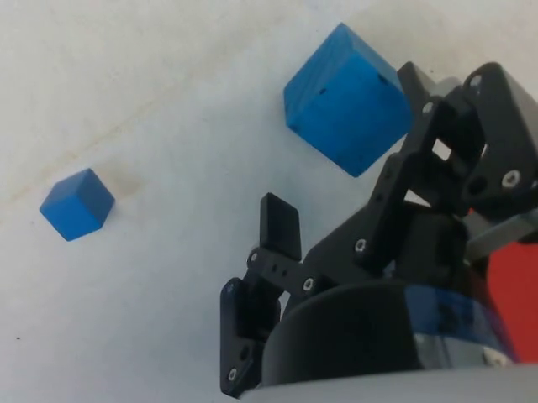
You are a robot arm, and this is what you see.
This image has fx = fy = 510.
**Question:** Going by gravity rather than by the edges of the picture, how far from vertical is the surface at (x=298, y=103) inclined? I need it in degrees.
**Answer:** 0°

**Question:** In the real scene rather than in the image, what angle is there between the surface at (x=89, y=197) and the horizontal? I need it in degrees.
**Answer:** 90°

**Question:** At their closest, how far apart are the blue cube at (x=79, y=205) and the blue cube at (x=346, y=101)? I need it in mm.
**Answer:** 132 millimeters

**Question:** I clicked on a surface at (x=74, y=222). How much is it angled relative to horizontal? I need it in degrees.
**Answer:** 1°

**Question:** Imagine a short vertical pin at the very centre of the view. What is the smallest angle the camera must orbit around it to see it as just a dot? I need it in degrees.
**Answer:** 34°

